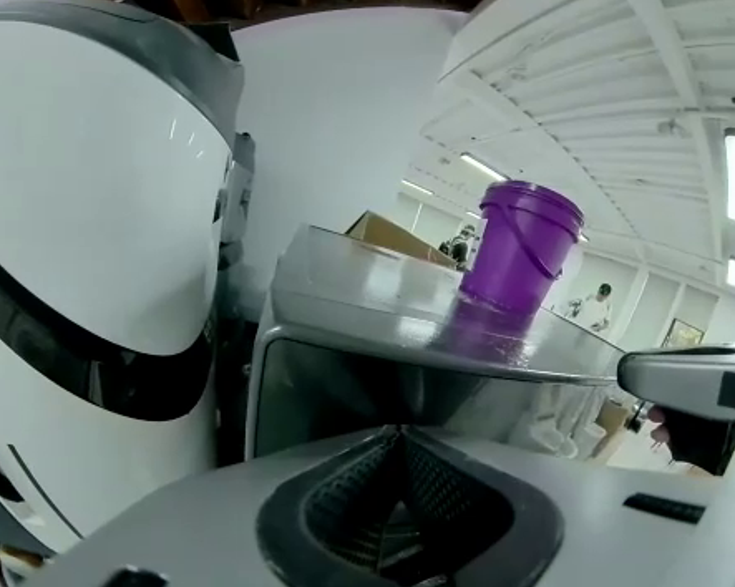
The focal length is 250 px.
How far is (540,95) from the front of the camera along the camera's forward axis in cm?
162.9

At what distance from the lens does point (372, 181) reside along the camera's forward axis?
144.8 centimetres

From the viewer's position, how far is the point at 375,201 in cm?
151.1

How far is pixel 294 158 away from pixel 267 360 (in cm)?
144.4

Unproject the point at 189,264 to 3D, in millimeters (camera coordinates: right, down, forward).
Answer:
(-234, -39, 298)

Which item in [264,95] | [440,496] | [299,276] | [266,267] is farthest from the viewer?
[266,267]

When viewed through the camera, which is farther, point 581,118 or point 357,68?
point 581,118

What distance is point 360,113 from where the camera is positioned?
1250 mm

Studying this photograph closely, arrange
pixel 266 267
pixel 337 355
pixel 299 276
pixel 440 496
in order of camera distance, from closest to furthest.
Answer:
pixel 440 496 → pixel 337 355 → pixel 299 276 → pixel 266 267

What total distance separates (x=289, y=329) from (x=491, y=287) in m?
0.319

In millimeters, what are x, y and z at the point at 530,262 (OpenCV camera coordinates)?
(222, -44, 299)

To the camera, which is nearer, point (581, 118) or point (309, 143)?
point (309, 143)

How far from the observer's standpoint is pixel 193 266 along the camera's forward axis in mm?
306

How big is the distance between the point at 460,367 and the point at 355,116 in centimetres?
154.6

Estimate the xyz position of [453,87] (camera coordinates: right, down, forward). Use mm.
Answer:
(831, -2151, 2054)

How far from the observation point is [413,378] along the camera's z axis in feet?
0.348

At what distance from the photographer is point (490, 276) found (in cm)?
33.2

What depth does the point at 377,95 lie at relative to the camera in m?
1.228

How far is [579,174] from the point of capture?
2.451m

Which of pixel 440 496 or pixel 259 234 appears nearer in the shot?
pixel 440 496

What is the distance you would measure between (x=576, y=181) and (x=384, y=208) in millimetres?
3193

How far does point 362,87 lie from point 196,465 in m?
1.701

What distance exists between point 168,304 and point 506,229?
0.446 m
